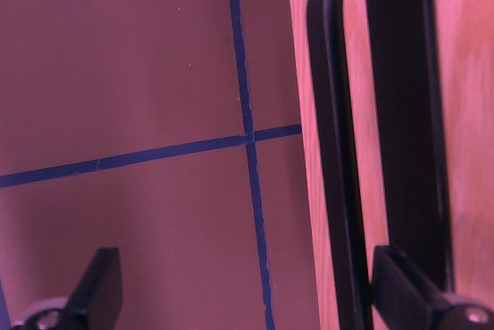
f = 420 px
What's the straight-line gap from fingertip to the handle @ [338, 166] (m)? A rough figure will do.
0.05 meters
